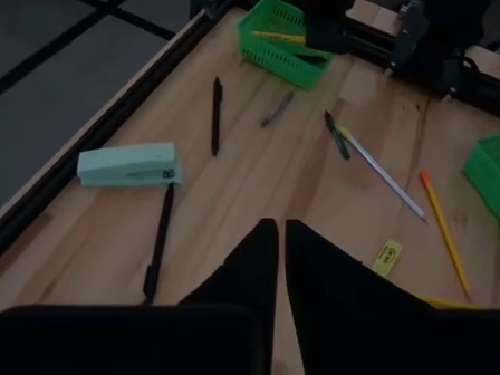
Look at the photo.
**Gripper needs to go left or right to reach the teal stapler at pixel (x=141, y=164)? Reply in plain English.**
Measured against the claw, the teal stapler at pixel (x=141, y=164) lies left.

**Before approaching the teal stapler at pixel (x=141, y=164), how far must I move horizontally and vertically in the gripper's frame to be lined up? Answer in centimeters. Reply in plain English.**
The alignment correction needed for the teal stapler at pixel (x=141, y=164) in the tool frame is 14.0 cm left and 7.2 cm down.

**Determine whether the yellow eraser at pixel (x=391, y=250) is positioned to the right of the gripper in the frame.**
Yes.

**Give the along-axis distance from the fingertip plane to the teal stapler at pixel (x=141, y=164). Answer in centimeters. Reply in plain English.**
The axial distance from the jaws to the teal stapler at pixel (x=141, y=164) is 29.7 cm.

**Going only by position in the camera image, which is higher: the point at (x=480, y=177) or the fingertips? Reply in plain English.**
The point at (x=480, y=177) is higher in the camera image.

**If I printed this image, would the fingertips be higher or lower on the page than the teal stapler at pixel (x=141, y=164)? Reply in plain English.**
The fingertips are lower in the image.

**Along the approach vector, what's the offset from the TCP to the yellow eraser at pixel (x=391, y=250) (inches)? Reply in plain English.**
Along the tool axis, the yellow eraser at pixel (x=391, y=250) sits beyond the tool tip by 11.5 in.

